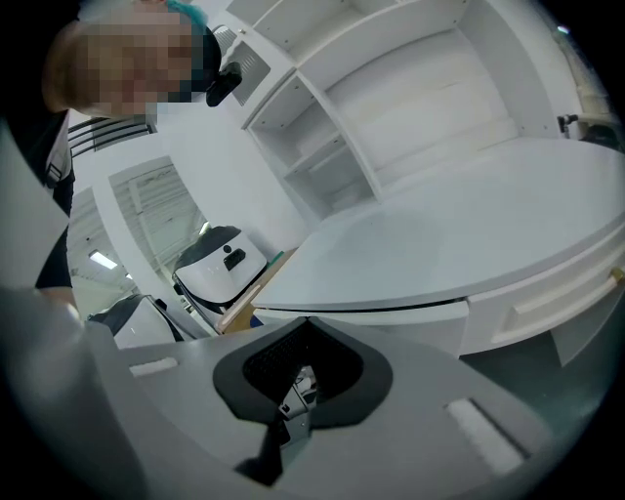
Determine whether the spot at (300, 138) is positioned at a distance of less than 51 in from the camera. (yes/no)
Yes.

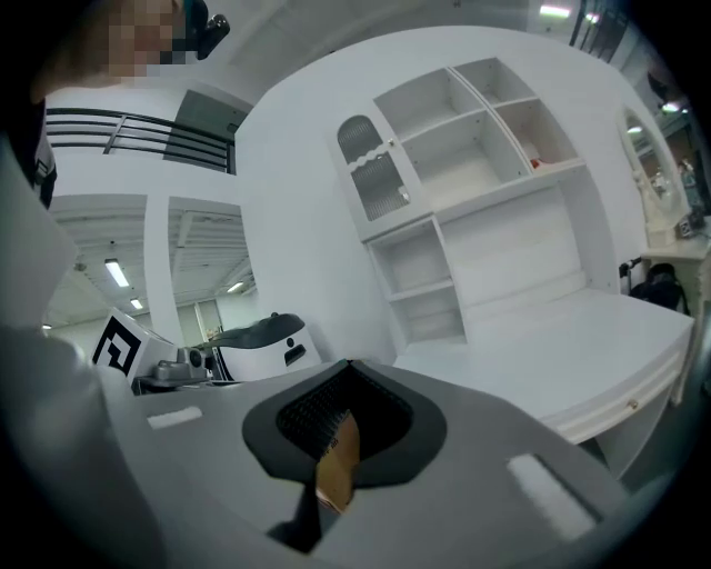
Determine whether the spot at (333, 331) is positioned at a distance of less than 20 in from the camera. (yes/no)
No.

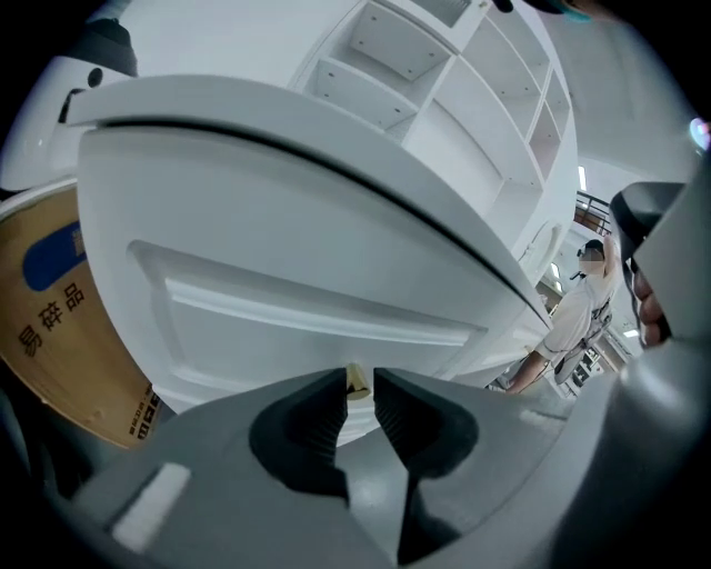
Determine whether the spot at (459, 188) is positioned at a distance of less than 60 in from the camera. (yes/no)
Yes.

